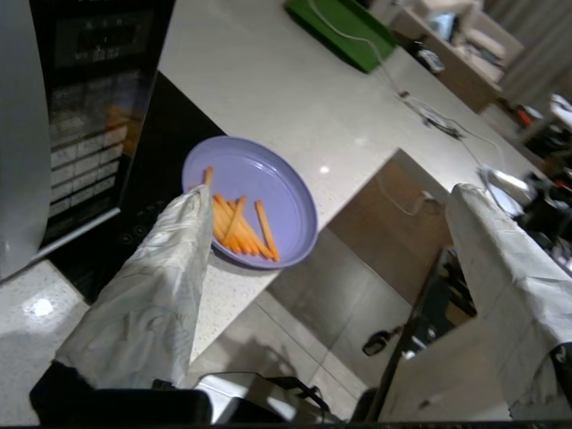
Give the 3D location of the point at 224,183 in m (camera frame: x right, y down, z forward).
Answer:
(-0.081, -0.040, 0.515)

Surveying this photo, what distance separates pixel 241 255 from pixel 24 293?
0.704 ft

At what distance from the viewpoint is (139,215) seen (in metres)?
0.44

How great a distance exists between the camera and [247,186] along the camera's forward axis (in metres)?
0.54

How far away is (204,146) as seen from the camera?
0.51m

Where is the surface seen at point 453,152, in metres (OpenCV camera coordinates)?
(0.420, -0.156, 0.958)

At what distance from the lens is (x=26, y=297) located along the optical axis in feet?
1.14

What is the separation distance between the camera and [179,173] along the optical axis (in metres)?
0.50

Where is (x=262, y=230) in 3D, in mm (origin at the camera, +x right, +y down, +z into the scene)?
(-30, 21, 505)

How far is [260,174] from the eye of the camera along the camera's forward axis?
56.1 centimetres

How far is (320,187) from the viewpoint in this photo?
64.8cm

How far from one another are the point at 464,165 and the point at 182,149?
717 mm

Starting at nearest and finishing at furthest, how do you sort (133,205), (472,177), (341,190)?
(133,205), (341,190), (472,177)

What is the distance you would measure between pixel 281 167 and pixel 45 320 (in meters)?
0.35

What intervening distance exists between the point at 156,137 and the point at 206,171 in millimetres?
82

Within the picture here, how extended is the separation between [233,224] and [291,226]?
9.2 cm

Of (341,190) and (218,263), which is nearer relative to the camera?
(218,263)

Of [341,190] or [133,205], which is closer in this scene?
[133,205]

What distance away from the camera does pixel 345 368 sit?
1.37 m

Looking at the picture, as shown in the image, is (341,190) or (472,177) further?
(472,177)

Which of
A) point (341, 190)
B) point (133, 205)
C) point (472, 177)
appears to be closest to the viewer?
point (133, 205)

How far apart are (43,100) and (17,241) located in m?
0.11

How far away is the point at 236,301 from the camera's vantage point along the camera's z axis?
17.34 inches
